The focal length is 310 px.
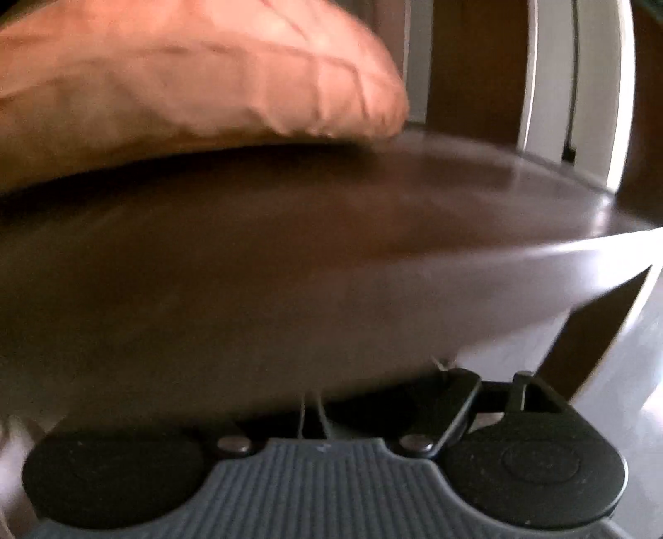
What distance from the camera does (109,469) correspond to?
0.040 m

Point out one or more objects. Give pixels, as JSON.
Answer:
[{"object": "orange sandal", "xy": [187, 75]}]

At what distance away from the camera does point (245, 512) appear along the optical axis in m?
0.037

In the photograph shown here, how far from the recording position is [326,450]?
54mm

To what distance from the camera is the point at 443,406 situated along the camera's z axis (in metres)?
0.071

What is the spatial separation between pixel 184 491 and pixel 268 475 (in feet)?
0.051

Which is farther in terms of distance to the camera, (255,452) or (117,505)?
(255,452)

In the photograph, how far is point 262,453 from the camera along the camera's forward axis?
0.052 meters

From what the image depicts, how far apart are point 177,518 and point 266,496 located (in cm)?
1.5

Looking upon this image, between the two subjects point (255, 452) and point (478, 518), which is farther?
point (255, 452)

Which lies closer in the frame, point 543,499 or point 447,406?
point 543,499

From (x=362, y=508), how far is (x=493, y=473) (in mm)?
25

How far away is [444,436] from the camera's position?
5.8 cm

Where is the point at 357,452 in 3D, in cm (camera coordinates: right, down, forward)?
(0.6, 3.4, 5.3)

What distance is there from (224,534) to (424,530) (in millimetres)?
29

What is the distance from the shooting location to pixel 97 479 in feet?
0.118

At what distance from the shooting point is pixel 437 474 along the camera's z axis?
4.5 centimetres

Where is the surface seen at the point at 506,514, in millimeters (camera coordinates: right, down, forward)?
(29, 37, 32)
